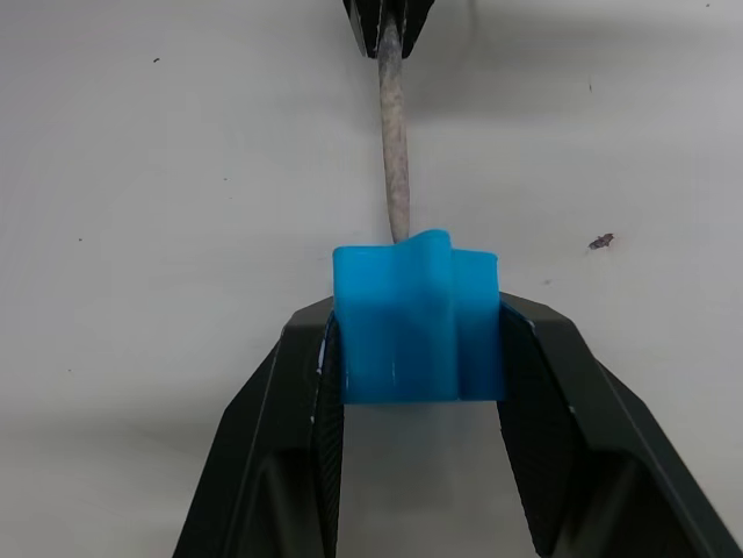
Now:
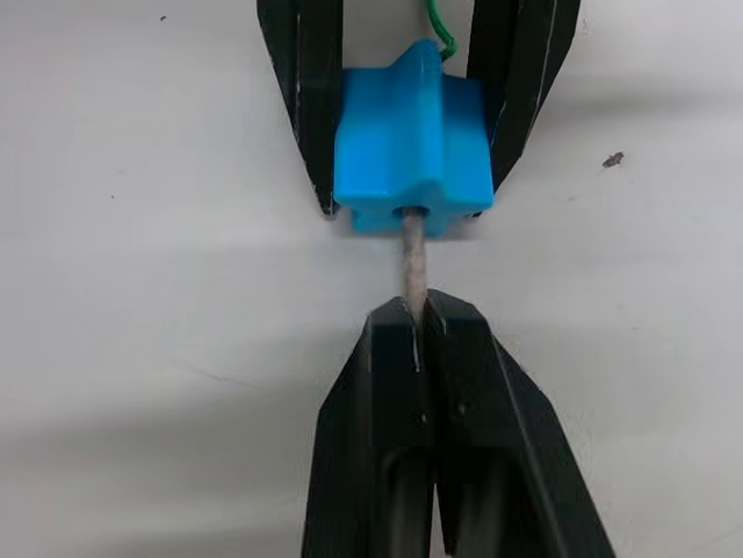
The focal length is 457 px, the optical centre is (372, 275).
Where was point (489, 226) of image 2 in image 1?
hidden
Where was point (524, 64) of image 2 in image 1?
moved
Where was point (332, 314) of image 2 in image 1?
hidden
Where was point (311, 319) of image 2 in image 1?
hidden
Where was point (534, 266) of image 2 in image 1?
hidden
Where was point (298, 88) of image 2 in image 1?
moved
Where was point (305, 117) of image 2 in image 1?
moved
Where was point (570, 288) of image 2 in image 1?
hidden
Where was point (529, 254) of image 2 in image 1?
hidden
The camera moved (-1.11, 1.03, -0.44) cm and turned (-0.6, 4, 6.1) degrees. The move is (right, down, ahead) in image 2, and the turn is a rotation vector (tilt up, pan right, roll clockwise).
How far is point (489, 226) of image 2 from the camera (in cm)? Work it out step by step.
In image 1: hidden, so can't triangulate
Depth by eye ~ 11.2 cm
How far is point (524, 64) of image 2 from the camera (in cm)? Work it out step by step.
In image 1: it moved, so can't triangulate
Depth by eye ~ 8.6 cm
